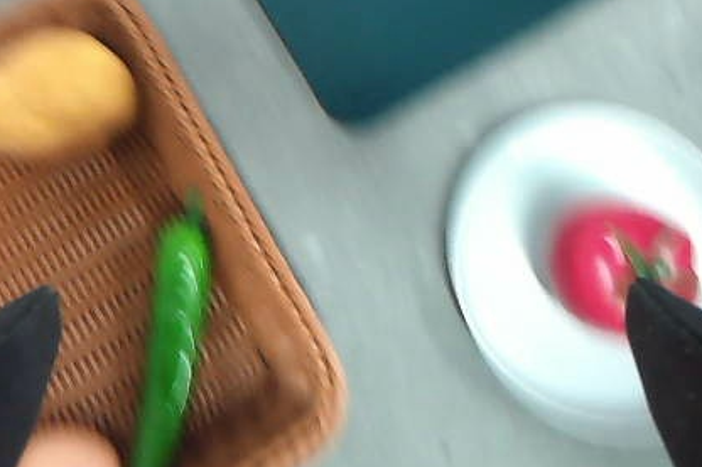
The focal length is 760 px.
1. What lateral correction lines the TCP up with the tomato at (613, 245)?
Estimate: 0.153 metres right.
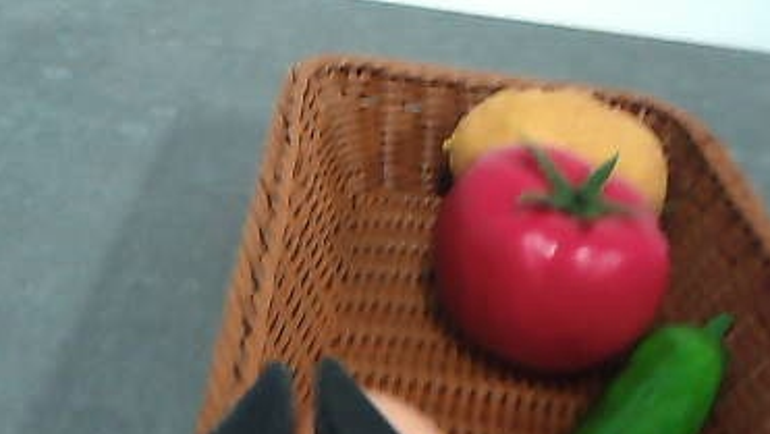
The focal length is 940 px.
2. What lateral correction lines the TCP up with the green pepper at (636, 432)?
Estimate: 0.101 metres right.
